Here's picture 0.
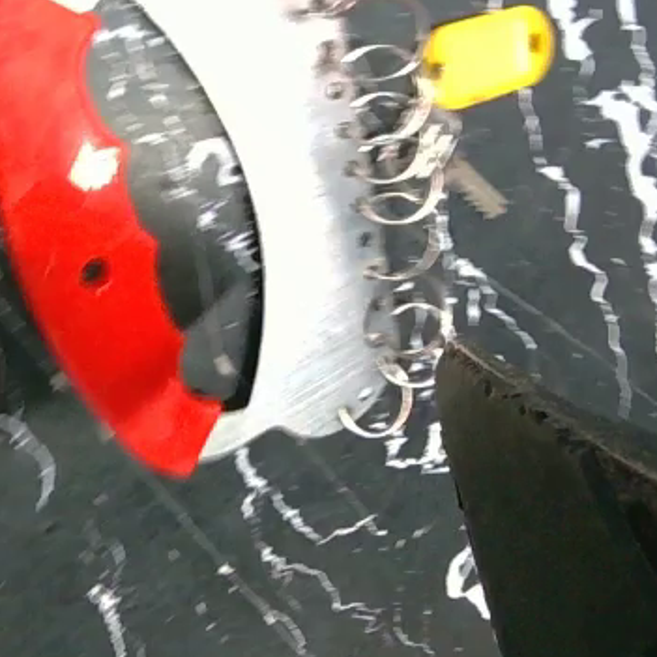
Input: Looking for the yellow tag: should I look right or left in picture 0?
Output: right
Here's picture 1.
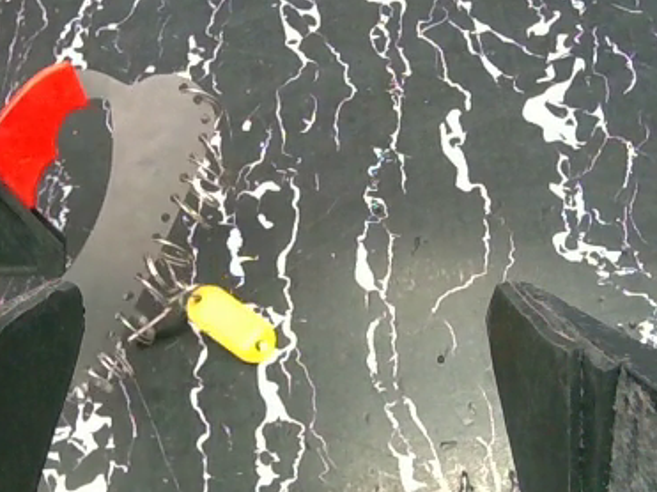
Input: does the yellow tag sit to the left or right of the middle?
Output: left
